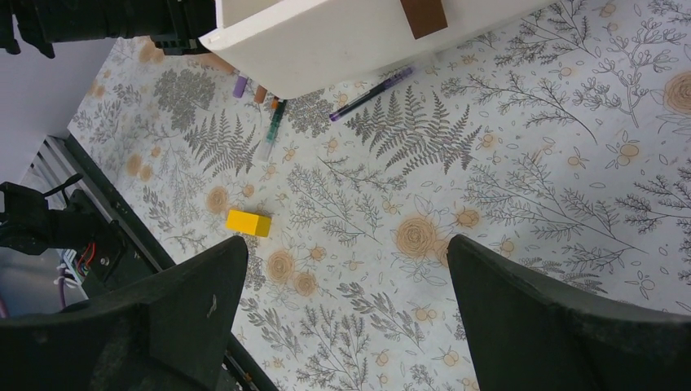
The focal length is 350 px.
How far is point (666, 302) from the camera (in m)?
0.273
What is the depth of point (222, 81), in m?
0.542
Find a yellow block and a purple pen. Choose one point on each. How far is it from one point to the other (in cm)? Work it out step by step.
Yellow block: pixel (248, 223), depth ≈ 43.4 cm
Purple pen: pixel (407, 72), depth ≈ 40.7 cm
Gap across the image ≈ 26.0 cm
Depth gap = 43.4 − 40.7 = 2.7 cm
Straight-line distance = √(gap across the image² + depth gap²) = √(26.0² + 2.7²) = 26.1 cm
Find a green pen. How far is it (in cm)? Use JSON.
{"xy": [270, 140], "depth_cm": 47.5}
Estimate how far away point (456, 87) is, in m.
0.380
